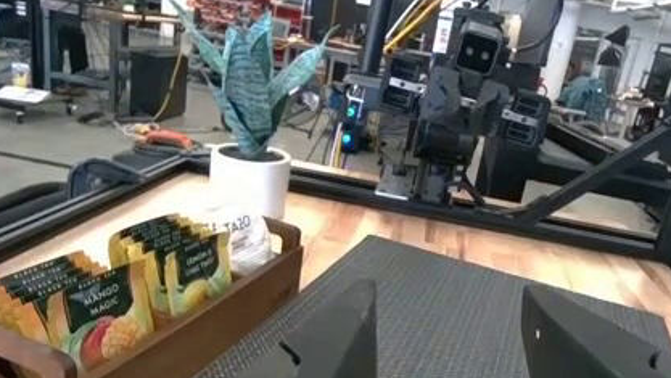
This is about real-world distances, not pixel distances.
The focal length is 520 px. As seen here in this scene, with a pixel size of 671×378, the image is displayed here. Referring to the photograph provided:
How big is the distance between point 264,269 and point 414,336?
0.121m

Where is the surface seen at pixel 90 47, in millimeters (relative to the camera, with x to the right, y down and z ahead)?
(-1619, -946, 3798)

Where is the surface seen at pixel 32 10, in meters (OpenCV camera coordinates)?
(-1.783, -1.061, 3.430)

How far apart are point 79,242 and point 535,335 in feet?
1.430

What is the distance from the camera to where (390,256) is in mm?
493

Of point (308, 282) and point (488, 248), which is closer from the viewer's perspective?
point (308, 282)

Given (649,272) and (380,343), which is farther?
(649,272)

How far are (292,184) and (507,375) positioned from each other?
356 millimetres

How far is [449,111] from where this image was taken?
52.2 centimetres

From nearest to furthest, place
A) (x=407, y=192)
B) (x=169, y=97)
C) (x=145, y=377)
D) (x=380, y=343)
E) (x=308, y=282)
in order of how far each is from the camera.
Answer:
(x=145, y=377) < (x=380, y=343) < (x=308, y=282) < (x=407, y=192) < (x=169, y=97)

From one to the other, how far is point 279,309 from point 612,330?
1.110ft

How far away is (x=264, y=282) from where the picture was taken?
36.9 cm

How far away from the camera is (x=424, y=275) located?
46.6 cm

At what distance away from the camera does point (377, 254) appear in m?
0.493

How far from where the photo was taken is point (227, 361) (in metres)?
0.340

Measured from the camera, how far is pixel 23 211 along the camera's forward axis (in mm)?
486

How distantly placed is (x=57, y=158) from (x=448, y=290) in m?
2.851

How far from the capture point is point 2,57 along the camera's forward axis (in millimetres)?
3499

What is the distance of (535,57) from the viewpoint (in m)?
0.572

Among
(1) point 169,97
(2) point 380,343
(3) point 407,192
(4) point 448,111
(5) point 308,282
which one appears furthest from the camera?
(1) point 169,97

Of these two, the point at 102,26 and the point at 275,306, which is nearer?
the point at 275,306

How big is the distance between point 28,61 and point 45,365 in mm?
3847

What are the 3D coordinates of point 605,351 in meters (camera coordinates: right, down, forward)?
(0.039, 0.023, 0.069)
